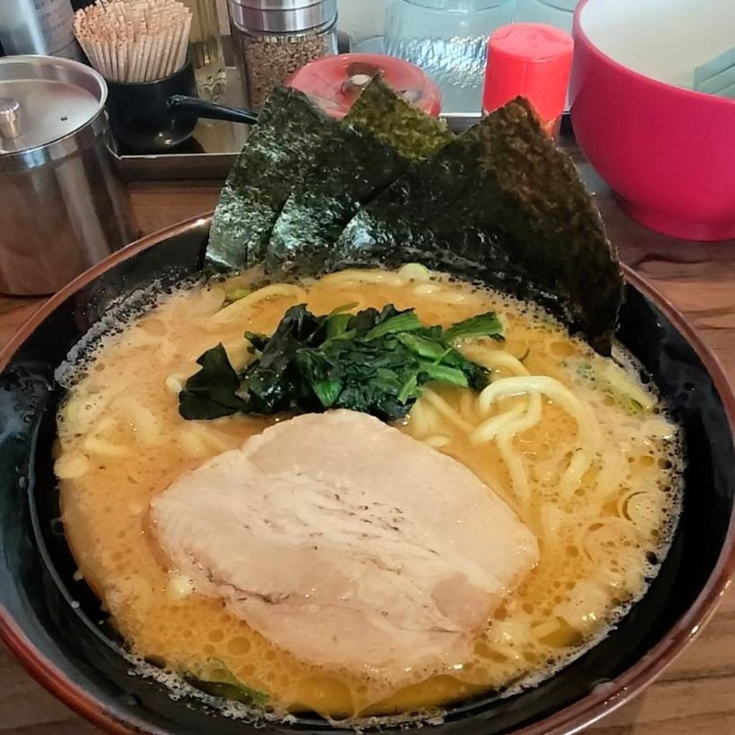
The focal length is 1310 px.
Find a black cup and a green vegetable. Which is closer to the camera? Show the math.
Black cup: pixel (151, 113), depth ≈ 55.9 cm
Green vegetable: pixel (337, 366), depth ≈ 42.6 cm
Comparison: 42.6 < 55.9
Closer: green vegetable
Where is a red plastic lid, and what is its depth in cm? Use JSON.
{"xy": [357, 74], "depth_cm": 53.9}
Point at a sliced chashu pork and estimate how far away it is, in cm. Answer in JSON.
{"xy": [345, 542], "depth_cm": 38.8}
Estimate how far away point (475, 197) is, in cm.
45.5
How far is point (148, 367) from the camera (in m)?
0.452
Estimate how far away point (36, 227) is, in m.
0.489
